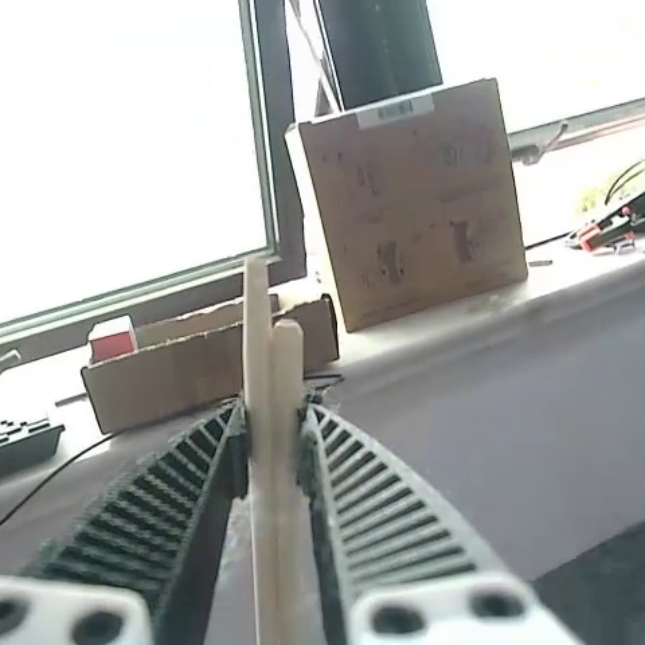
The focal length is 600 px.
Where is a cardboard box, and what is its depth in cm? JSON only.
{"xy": [405, 178], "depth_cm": 53.5}
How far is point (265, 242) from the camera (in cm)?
79.5
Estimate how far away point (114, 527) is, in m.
0.094
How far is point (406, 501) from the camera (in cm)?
9.8
